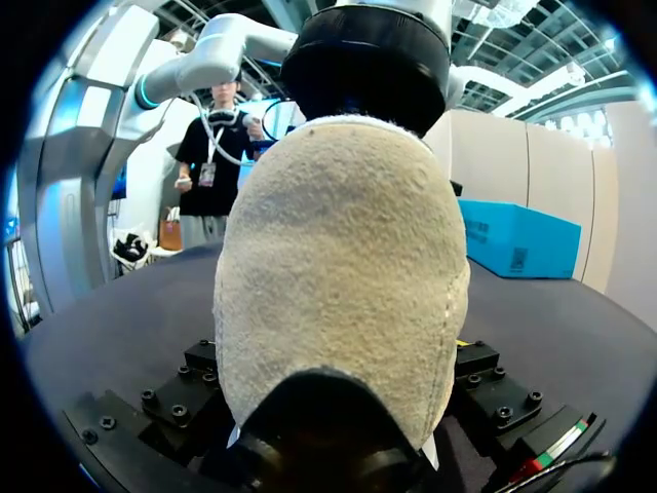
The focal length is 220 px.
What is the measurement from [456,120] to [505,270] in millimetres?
1932

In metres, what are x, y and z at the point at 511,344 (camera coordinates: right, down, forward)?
(0.160, 0.087, 0.144)

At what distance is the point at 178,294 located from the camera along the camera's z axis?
0.198 metres

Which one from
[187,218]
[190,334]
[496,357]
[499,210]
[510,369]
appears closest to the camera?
[496,357]

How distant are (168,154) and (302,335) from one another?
131.19 inches

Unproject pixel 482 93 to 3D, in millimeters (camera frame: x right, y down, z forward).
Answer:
(3112, -3525, 3033)

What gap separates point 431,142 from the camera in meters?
1.567

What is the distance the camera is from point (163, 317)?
148 mm

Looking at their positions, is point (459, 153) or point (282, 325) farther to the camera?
point (459, 153)

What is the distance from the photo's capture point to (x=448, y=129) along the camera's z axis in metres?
1.609

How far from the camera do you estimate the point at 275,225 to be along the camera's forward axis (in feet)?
0.168

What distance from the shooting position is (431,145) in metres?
1.573

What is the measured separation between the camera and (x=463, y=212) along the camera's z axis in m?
0.507

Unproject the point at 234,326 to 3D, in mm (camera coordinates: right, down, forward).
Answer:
(-28, 19, 49)

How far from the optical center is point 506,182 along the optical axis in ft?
4.784

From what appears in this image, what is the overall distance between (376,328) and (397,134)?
0.164ft

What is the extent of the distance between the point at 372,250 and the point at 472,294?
28.2 cm

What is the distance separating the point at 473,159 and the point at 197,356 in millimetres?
2141

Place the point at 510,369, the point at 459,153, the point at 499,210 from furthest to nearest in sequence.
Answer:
the point at 459,153
the point at 499,210
the point at 510,369

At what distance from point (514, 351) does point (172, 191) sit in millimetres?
3093

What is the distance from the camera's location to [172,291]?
20.2cm

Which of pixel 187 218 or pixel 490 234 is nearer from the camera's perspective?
pixel 490 234

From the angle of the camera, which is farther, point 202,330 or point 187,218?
point 187,218
